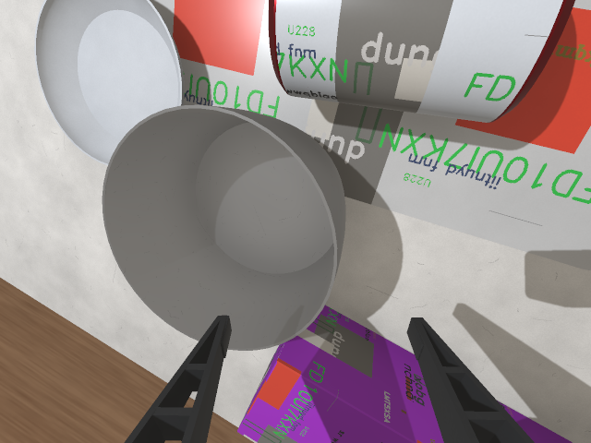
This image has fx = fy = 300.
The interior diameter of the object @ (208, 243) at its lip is 134mm.
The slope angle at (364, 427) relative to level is 0°.
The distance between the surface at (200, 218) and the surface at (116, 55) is 136mm.
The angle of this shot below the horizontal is 65°.
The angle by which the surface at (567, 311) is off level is 0°.
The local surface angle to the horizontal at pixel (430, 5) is 4°.
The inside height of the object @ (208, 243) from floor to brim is 80mm.
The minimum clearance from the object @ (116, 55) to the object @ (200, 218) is 14mm.
